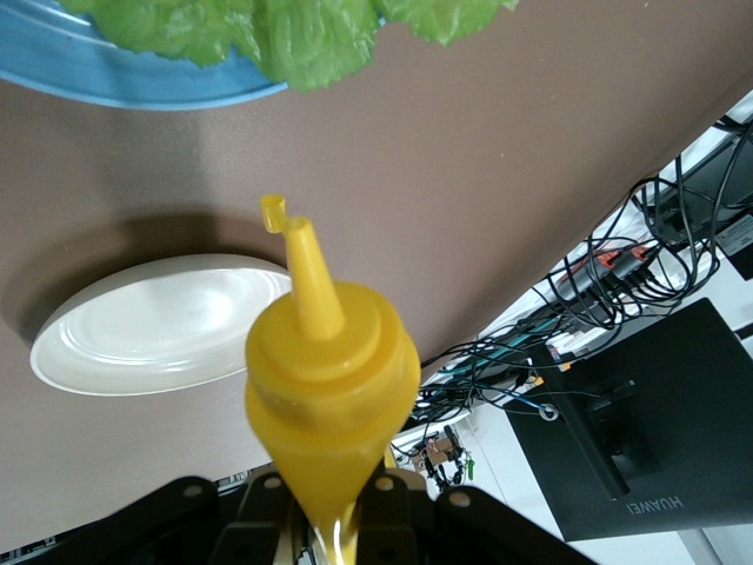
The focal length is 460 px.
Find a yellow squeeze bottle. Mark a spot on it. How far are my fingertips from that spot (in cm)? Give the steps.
Where the fingertips would meet: pixel (349, 450), depth: about 16.4 cm
Yellow squeeze bottle: pixel (331, 352), depth: about 10.7 cm
Ahead = object depth - fingertip depth = 10.7 - 16.4 = -5.7 cm
Right of the fingertips: about -0.1 cm
Down from the fingertips: about -4.4 cm
Total distance = sqrt(ahead^2 + right^2 + down^2) = sqrt((-5.7)^2 + (-0.1)^2 + (-4.4)^2) = 7.2 cm
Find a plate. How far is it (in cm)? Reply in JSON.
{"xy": [160, 326], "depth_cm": 35.8}
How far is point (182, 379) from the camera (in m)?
0.421
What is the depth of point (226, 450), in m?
0.828
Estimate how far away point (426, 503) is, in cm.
11.6
